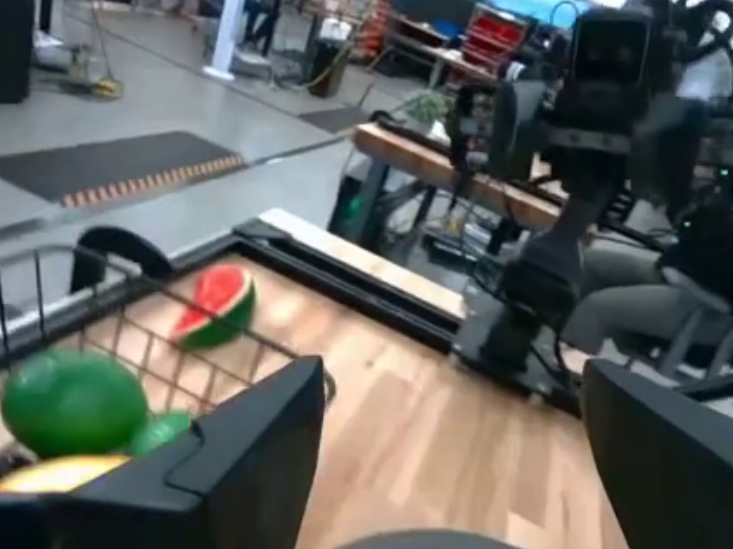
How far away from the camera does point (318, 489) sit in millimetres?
445

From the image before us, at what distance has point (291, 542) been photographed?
0.086 metres

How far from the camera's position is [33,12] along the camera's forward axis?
324.7 centimetres

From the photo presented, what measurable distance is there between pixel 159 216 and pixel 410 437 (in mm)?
2412

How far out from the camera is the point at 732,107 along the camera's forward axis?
33.8cm

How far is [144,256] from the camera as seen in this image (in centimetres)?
60.5

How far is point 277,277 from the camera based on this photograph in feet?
2.371

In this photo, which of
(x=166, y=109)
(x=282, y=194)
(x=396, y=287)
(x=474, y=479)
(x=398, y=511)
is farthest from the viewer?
(x=166, y=109)

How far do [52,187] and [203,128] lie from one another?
155.7 centimetres

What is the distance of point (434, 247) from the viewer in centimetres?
280.3

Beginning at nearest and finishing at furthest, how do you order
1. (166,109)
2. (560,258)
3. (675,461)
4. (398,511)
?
(675,461)
(398,511)
(560,258)
(166,109)

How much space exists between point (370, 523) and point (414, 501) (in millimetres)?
51

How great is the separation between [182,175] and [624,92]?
3.098 metres

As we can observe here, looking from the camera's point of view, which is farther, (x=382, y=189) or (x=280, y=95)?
(x=280, y=95)

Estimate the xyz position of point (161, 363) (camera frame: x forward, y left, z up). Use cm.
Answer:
(51.6, 18.2, -8.0)

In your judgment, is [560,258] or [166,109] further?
[166,109]

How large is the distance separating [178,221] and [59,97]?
165.6 cm

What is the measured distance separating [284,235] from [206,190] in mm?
2481

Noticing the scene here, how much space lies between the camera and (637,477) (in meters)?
0.082

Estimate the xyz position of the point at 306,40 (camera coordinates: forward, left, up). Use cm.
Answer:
(563.5, 57.6, 231.3)

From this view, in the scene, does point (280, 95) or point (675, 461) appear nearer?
point (675, 461)

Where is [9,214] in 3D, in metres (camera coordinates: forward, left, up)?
(2.320, 1.401, 0.234)

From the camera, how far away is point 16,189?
98.99 inches
